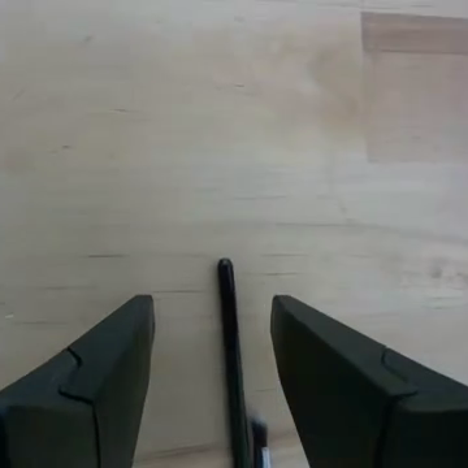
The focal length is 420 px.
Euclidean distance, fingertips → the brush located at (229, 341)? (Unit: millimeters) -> 9 millimeters.
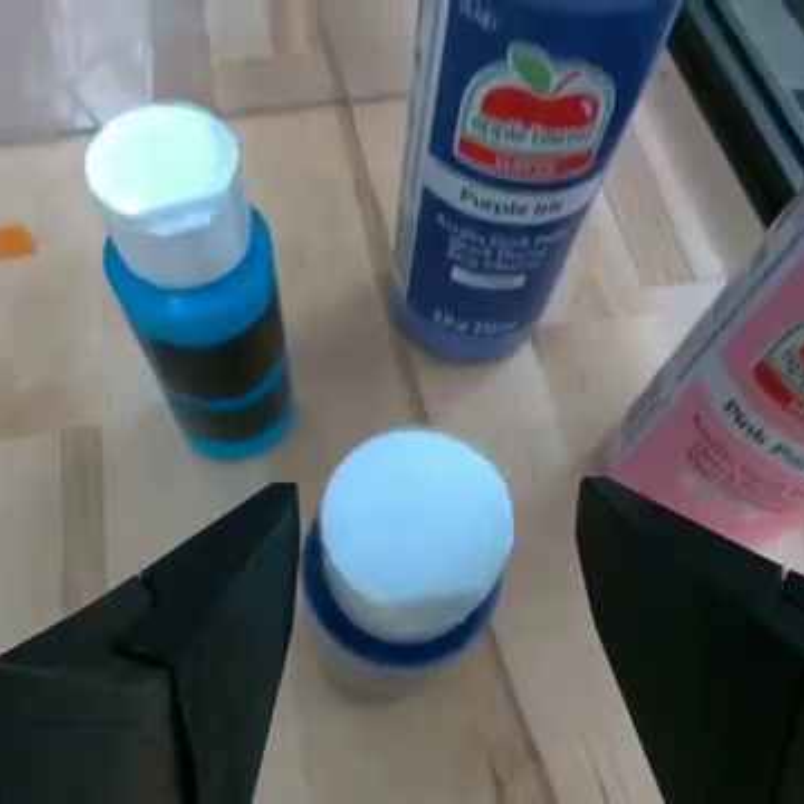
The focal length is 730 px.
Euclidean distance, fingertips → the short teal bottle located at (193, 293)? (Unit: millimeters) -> 69 millimeters.
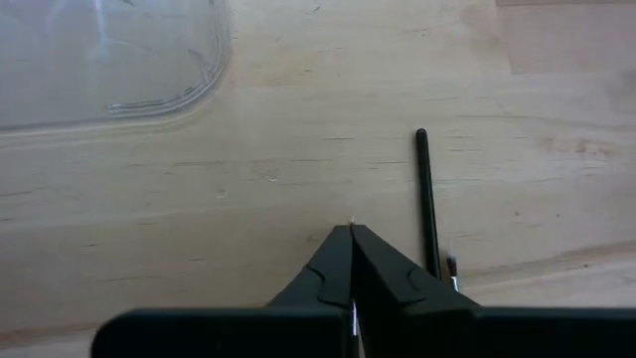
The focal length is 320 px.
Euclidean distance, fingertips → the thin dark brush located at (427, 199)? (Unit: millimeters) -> 30 millimeters.
